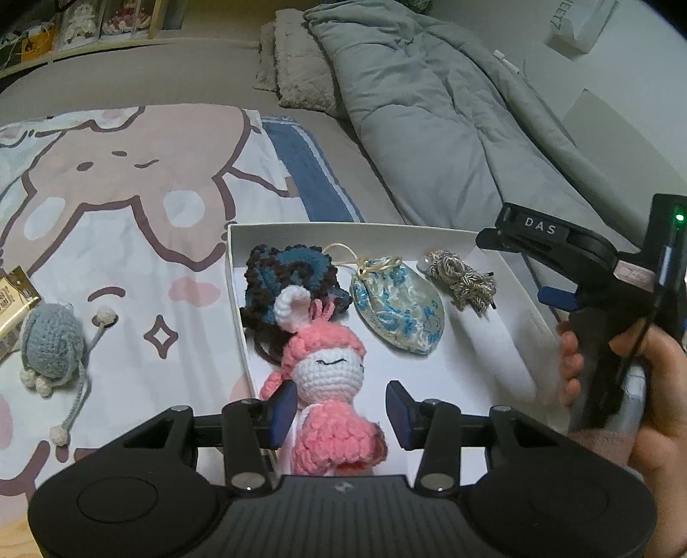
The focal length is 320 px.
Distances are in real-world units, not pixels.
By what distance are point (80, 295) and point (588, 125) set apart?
103.5 cm

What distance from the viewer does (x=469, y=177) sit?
15.17 inches

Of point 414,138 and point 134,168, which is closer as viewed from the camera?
point 134,168

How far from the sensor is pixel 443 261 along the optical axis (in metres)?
0.314

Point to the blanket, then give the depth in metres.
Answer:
(129, 180), 0.269 metres

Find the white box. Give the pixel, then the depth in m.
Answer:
(522,301), 0.326 m

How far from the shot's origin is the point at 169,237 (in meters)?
0.253

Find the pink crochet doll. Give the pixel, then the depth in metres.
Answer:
(329,386), 0.178 metres

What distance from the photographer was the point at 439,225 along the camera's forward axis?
401 mm

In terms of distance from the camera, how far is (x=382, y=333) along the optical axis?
0.262 meters

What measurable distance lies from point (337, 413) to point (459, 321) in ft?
0.664

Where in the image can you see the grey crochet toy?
(52, 344)

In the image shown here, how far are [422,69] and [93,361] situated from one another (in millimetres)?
693

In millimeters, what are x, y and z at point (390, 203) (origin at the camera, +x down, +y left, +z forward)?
(-161, -69, 447)

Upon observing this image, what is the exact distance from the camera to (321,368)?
17.9 centimetres

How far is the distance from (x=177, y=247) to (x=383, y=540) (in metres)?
0.274

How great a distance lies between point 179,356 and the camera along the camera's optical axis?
0.667 feet

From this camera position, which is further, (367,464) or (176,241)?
(176,241)

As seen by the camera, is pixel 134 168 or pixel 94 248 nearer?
pixel 94 248

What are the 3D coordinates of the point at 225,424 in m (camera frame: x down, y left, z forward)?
(0.032, 0.035, 0.086)

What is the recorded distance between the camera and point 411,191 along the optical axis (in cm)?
41.7
